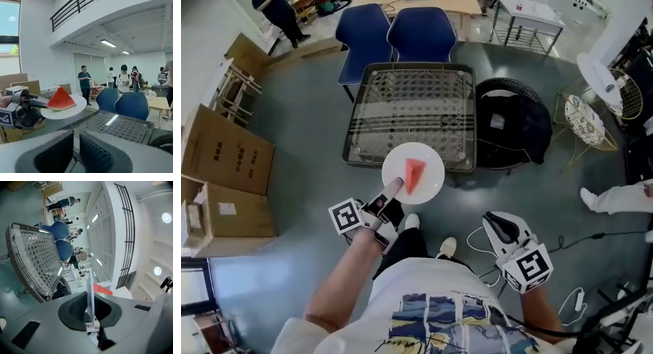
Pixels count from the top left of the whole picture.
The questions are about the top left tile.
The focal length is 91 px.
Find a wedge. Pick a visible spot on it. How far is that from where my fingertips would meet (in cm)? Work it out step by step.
Where the fingertips would meet: at (71, 130), depth: about 10.7 cm
Wedge: at (61, 98), depth: about 27.6 cm
Forward = object depth - fingertip depth = 27.6 - 10.7 = 16.9 cm
Right of the fingertips: about -4.0 cm
Down from the fingertips: about -1.9 cm
Straight-line distance = sqrt(forward^2 + right^2 + down^2) = sqrt(16.9^2 + (-4.0)^2 + (-1.9)^2) = 17.5 cm
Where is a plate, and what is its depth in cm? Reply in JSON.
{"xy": [72, 108], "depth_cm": 27.5}
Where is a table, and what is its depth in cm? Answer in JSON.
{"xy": [117, 126], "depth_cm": 71.4}
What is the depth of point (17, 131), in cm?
150.6
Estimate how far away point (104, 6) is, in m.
1.591
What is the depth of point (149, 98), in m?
1.730
